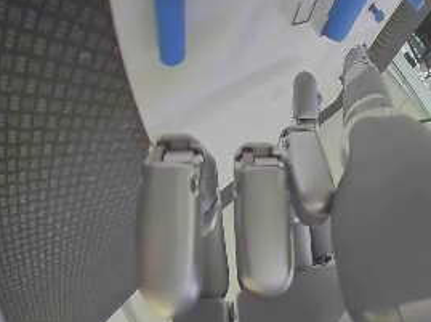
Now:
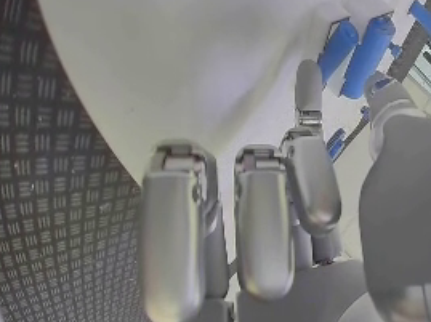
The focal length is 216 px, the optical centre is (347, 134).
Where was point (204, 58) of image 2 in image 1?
out of view
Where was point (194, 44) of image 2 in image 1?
out of view
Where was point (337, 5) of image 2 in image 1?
out of view
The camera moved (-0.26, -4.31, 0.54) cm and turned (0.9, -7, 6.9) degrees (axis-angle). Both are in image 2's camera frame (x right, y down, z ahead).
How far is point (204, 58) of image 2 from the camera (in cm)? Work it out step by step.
In image 1: out of view, so can't triangulate
Estimated depth ≈ 7.8 cm
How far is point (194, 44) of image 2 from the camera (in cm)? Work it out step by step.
In image 1: out of view, so can't triangulate
Estimated depth ≈ 7.0 cm
